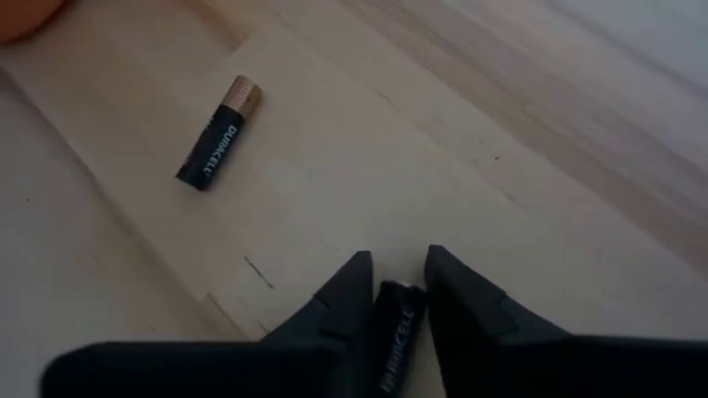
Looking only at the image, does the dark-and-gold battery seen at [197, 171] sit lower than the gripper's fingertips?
No.
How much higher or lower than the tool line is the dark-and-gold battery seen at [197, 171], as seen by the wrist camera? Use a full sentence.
The tool-frame vertical offset from the gripper line to the dark-and-gold battery comes out to 2.3 cm up.
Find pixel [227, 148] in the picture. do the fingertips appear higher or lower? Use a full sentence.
The fingertips are lower in the picture.
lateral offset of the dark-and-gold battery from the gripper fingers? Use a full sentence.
The left/right gap between the gripper fingers and the dark-and-gold battery measures 6.3 cm to the left.
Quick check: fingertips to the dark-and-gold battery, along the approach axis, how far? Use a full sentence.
To be level with the dark-and-gold battery, the gripper must still advance 1.9 cm.
